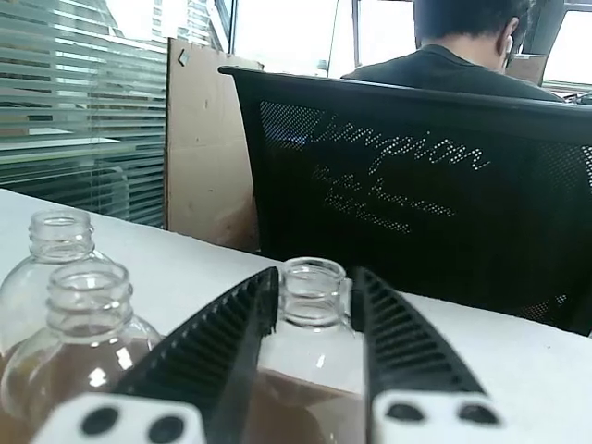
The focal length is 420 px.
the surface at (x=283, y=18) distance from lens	170.6cm.
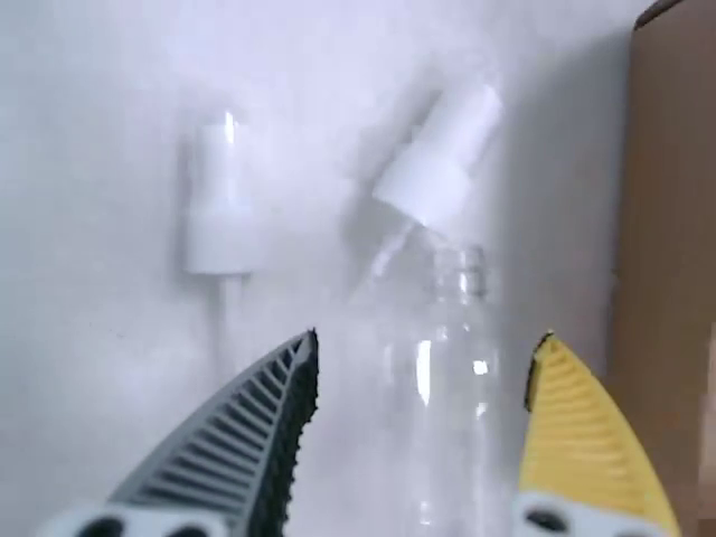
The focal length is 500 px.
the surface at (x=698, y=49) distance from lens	10.9cm.
